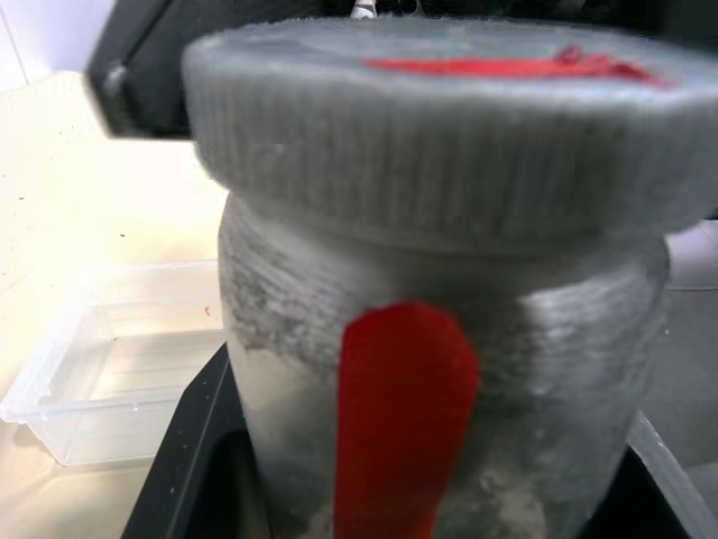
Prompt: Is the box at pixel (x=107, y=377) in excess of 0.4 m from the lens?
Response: no

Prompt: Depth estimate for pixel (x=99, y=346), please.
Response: Looks like 23 cm.

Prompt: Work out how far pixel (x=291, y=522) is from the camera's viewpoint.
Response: Around 6 cm.

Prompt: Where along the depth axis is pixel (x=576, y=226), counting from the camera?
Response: I'd estimate 5 cm.

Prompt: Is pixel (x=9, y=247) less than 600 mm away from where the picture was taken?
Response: yes

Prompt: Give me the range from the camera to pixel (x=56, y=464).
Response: I'd estimate 18 cm.

